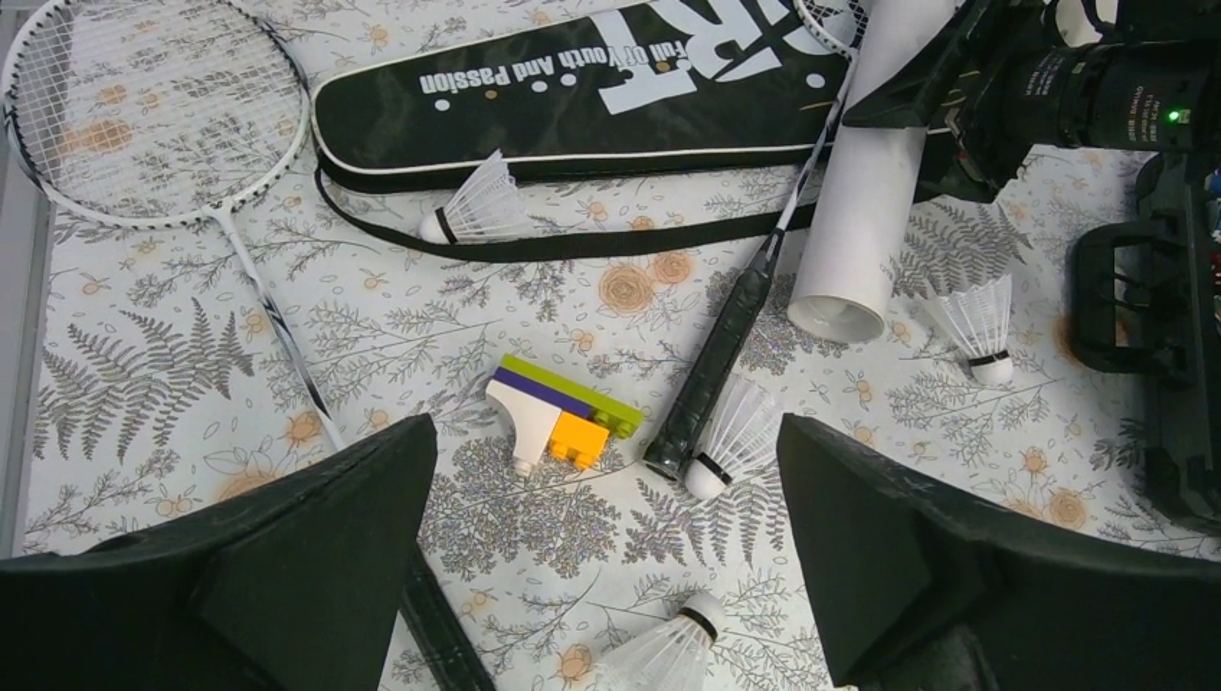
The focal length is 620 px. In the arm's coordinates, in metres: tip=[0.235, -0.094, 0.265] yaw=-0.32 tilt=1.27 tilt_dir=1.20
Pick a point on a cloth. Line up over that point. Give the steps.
Cloth: at (570, 553)
Where the gripper would land: (553, 538)
Offset right in the picture ~ 0.010 m
Offset up in the picture ~ -0.009 m
Picture right, in the arm's axes = (cos(yaw), sin(yaw)) = (cos(-0.32), sin(-0.32)) = (0.949, -0.315)
Picture up, in the arm's axes = (-sin(yaw), cos(yaw)) = (0.315, 0.949)
Move = offset right * picture right + offset up * picture up = 0.010 * (0.949, -0.315) + (-0.009) * (0.315, 0.949) = (0.007, -0.012) m
Goal = tip + move = (0.235, -0.094) + (0.007, -0.012) = (0.242, -0.106) m
Distance to move = sqrt(0.007**2 + (-0.012)**2) = 0.014 m
Lined up before moving (within 0.02 m)? 0.014 < 0.02, so yes
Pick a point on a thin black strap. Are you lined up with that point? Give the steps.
Thin black strap: at (629, 244)
Where the gripper would land: (553, 538)
Offset right in the picture ~ 0.049 m
Offset up in the picture ~ 0.212 m
Picture right, in the arm's axes = (cos(yaw), sin(yaw)) = (cos(-0.32), sin(-0.32)) = (0.949, -0.315)
Picture up, in the arm's axes = (-sin(yaw), cos(yaw)) = (0.315, 0.949)
Move = offset right * picture right + offset up * picture up = 0.049 * (0.949, -0.315) + 0.212 * (0.315, 0.949) = (0.113, 0.186) m
Goal = tip + move = (0.235, -0.094) + (0.113, 0.186) = (0.348, 0.092) m
Distance to move = sqrt(0.113**2 + 0.186**2) = 0.218 m
Lined up (within 0.02 m)? 0.218 >= 0.02, so no
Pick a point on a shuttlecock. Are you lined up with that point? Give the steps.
Shuttlecock: at (481, 216)
Where the gripper would land: (553, 538)
Offset right in the picture ~ -0.058 m
Offset up in the picture ~ 0.205 m
Picture right, in the arm's axes = (cos(yaw), sin(yaw)) = (cos(-0.32), sin(-0.32)) = (0.949, -0.315)
Picture up, in the arm's axes = (-sin(yaw), cos(yaw)) = (0.315, 0.949)
Move = offset right * picture right + offset up * picture up = -0.058 * (0.949, -0.315) + 0.205 * (0.315, 0.949) = (0.010, 0.213) m
Goal = tip + move = (0.235, -0.094) + (0.010, 0.213) = (0.245, 0.119) m
Distance to move = sqrt(0.010**2 + 0.213**2) = 0.213 m
Lined up (within 0.02 m)? 0.213 >= 0.02, so no
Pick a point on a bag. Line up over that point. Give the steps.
Bag: at (667, 85)
Where the gripper would land: (553, 538)
Offset right in the picture ~ 0.081 m
Offset up in the picture ~ 0.361 m
Picture right, in the arm's axes = (cos(yaw), sin(yaw)) = (cos(-0.32), sin(-0.32)) = (0.949, -0.315)
Picture up, in the arm's axes = (-sin(yaw), cos(yaw)) = (0.315, 0.949)
Move = offset right * picture right + offset up * picture up = 0.081 * (0.949, -0.315) + 0.361 * (0.315, 0.949) = (0.191, 0.317) m
Goal = tip + move = (0.235, -0.094) + (0.191, 0.317) = (0.426, 0.223) m
Distance to move = sqrt(0.191**2 + 0.317**2) = 0.370 m
Lined up before moving (within 0.02 m)? 0.370 >= 0.02, so no
